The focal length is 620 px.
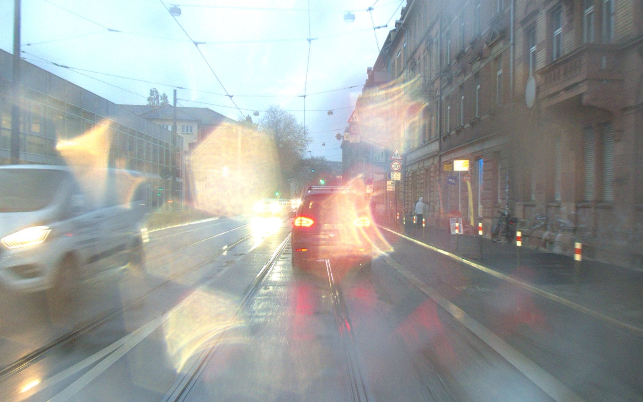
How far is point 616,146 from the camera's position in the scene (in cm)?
1472

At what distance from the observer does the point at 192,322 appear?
26.0 ft

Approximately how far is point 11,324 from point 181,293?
2.38 metres

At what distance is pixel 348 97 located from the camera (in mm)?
35080

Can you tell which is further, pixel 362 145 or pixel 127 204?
pixel 362 145

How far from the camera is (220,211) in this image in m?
53.3

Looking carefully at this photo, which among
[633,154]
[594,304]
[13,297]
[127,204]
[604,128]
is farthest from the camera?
[604,128]

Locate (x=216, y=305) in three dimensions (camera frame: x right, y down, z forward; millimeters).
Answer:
(-1527, 1444, 9127)

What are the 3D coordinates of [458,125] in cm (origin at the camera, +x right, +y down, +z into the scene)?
(684, -358, 3080)

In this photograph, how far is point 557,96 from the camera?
16.2 m

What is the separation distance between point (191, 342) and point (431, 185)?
3312 centimetres

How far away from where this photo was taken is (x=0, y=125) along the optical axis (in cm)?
2583

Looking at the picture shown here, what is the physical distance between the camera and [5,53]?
26.0 m

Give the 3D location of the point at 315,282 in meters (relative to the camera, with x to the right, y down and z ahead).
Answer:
(-0.13, 1.61, 12.97)

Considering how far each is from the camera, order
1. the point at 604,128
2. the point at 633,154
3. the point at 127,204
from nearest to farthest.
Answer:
the point at 127,204, the point at 633,154, the point at 604,128

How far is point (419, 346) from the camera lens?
258 inches

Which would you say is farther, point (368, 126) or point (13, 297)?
point (368, 126)

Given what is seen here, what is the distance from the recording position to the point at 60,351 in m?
8.98

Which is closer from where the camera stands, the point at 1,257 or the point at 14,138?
the point at 1,257

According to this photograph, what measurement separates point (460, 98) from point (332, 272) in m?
19.9

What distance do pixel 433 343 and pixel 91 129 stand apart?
109ft

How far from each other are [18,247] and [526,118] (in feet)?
55.2

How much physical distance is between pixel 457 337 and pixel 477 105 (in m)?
22.1
